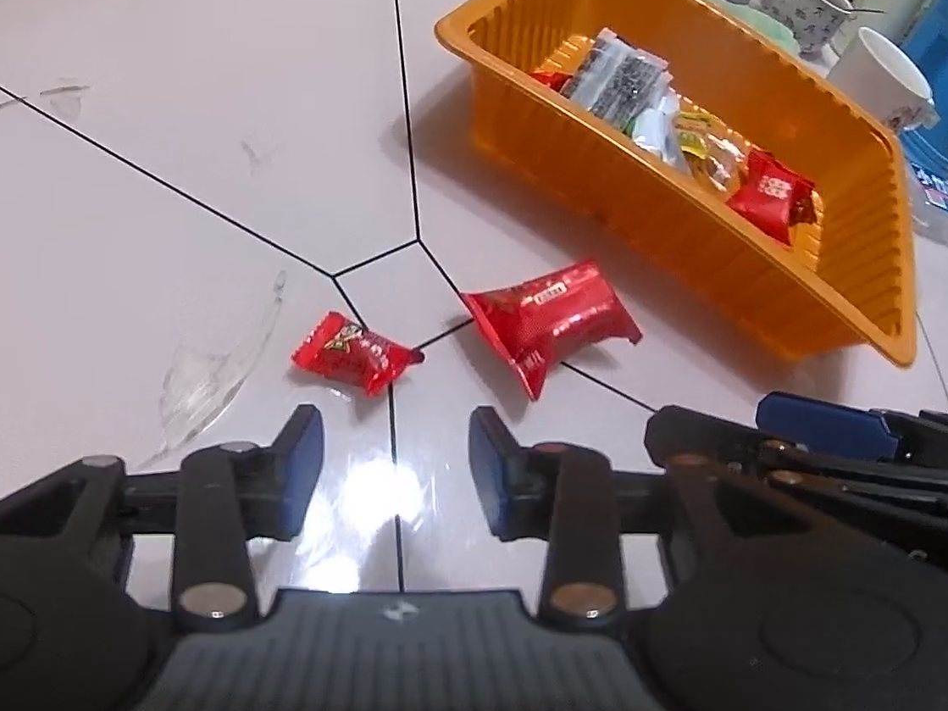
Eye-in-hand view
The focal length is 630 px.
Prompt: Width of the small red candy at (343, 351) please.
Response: approximately 2.0 cm

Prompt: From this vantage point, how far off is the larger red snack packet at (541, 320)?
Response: approximately 23.7 cm

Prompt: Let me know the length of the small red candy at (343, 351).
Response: approximately 3.7 cm

